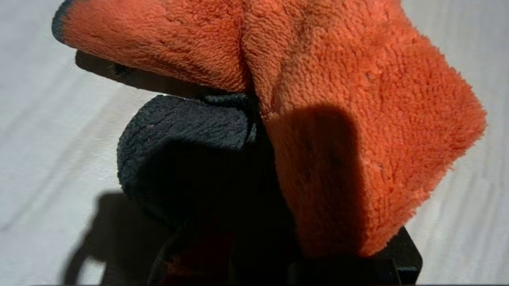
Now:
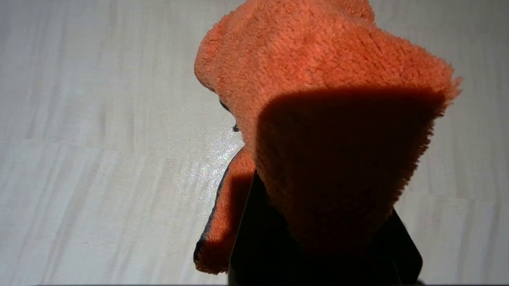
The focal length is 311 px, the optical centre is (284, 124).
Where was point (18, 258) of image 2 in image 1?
[13, 145]
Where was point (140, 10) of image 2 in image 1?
out of view
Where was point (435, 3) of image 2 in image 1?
out of view
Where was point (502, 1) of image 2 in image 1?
out of view
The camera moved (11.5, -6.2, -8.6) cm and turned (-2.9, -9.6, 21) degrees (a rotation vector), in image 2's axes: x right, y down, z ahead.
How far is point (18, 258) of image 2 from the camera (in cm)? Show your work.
Match in image 1: (13, 145)
Lens distortion: small
Corrected for the turn = (13, 145) rotated by (2.9, 9.6, -21) degrees = (113, 204)
Shift in x = 113 - 18 = 95 px
Pixels from centre = 113 - 284 = -171 px
Depth = (focal length * move right - pixels from centre * move ahead) / shift = (311 * 11.5 - (-171) * (-8.6)) / 95 = (3576.5 - 1470.6) / 95 = 2105.9 / 95 = 22.2 cm
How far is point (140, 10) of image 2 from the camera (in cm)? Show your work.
Match in image 1: out of view, so can't triangulate
Estimated depth ≈ 25.7 cm
